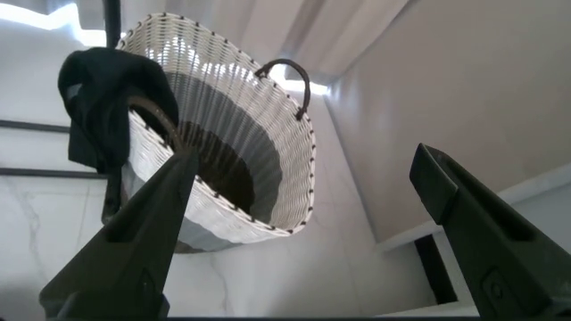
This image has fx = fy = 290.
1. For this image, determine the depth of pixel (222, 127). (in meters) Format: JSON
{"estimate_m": 0.827}
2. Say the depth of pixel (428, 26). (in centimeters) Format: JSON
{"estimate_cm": 104.3}
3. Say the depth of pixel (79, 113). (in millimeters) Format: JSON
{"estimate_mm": 428}
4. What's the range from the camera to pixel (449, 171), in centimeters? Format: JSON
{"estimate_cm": 16.6}
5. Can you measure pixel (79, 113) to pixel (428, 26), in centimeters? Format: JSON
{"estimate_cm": 111.4}
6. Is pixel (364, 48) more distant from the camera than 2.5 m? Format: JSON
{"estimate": false}
